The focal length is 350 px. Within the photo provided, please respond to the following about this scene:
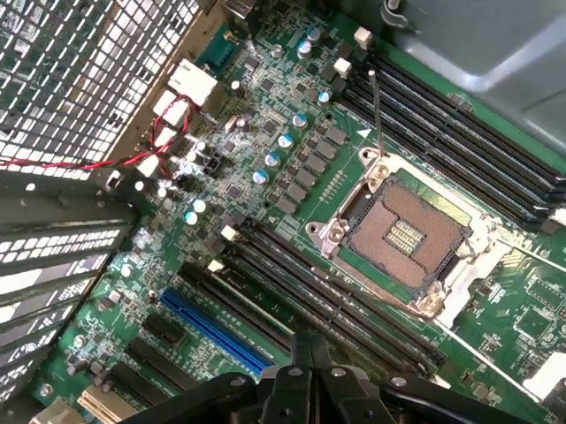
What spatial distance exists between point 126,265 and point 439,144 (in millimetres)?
210

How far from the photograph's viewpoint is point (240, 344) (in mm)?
216

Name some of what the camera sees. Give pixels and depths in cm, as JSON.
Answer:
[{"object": "CPU socket", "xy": [407, 235], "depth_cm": 21.1}]

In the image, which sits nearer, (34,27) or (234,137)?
(34,27)

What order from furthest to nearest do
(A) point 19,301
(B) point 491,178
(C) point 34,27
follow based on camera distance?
(B) point 491,178 → (A) point 19,301 → (C) point 34,27

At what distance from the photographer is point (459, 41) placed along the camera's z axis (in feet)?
0.589

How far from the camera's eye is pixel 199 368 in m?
0.224

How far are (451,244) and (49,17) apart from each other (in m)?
0.217

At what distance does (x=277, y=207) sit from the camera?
21.8cm

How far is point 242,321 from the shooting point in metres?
0.215

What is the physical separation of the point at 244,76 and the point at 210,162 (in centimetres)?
5.9

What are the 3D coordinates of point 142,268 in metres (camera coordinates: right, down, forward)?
(-0.091, 0.035, 0.227)

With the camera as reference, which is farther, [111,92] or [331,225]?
[331,225]

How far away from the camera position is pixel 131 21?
0.147m

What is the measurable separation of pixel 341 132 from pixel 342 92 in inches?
0.91

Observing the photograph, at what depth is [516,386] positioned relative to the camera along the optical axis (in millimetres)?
201

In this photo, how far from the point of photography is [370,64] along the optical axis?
8.24 inches

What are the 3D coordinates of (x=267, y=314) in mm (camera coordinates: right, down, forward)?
(-9, 60, 212)
